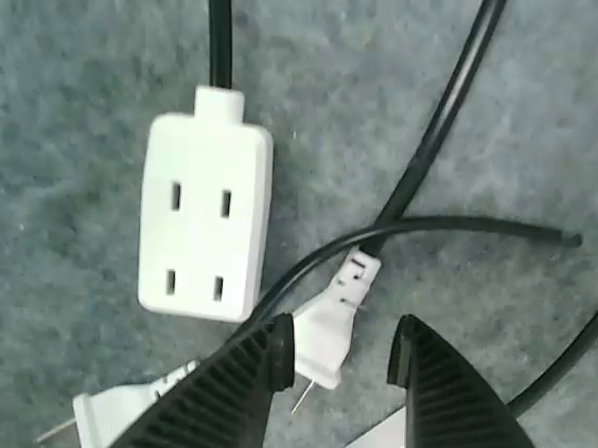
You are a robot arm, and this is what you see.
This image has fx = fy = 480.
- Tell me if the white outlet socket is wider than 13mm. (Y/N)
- Y.
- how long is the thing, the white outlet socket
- 57mm.
